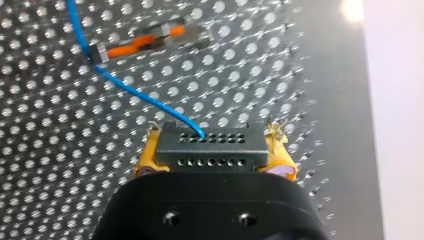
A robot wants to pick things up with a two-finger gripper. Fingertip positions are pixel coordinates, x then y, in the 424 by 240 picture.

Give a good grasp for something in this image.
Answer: [[147, 4], [165, 74]]

